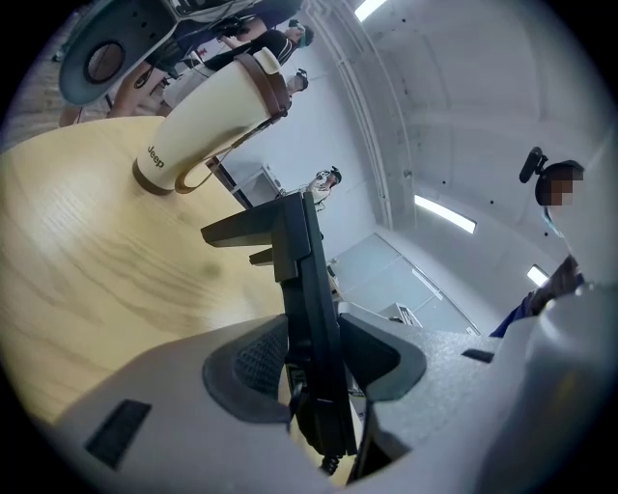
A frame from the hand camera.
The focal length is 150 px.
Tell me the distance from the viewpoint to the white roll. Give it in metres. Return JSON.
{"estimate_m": null}
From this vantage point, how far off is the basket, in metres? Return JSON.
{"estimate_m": null}
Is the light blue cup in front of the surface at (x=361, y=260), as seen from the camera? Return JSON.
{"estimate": null}
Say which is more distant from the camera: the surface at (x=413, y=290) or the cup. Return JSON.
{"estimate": "surface at (x=413, y=290)"}
